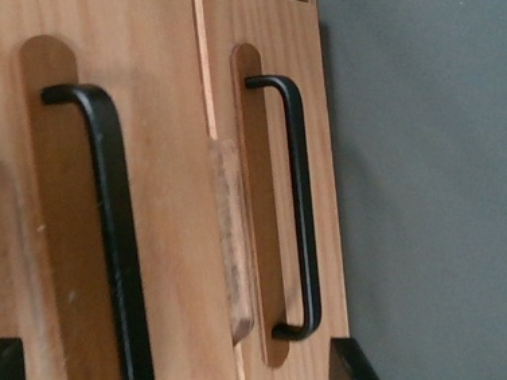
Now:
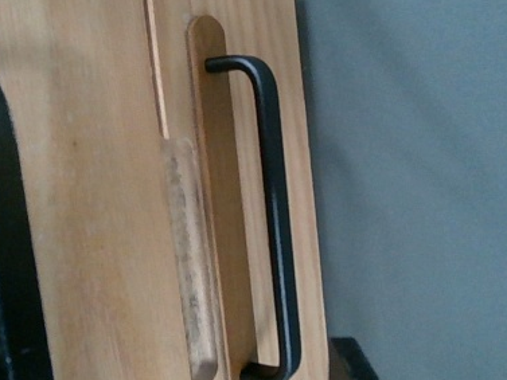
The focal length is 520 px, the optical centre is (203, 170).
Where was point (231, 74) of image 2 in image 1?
[266, 90]
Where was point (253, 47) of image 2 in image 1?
[283, 67]
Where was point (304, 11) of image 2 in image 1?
[327, 35]
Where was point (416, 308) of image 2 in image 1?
[424, 288]
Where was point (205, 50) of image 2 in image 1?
[244, 70]
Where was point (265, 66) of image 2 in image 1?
[292, 83]
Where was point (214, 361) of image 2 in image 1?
[251, 319]
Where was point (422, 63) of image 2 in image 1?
[427, 79]
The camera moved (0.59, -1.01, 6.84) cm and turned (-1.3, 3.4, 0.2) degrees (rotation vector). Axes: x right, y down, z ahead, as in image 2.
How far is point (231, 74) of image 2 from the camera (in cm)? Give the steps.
Same point in image 1: (266, 90)
Lens distortion: small
With the camera's turn undone = (266, 90) rotated by (1.3, -3.4, -0.2) degrees = (235, 78)
Disparity in x = 235 - 231 = 4 px, too small to triangulate
Estimated depth: about 26.5 cm
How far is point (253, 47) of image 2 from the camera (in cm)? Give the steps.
Same point in image 1: (283, 67)
Lens distortion: small
With the camera's turn undone = (283, 67) rotated by (1.3, -3.4, -0.2) degrees = (252, 55)
Disparity in y = 55 - 47 = 8 px, too small to triangulate
Estimated depth: about 29.2 cm
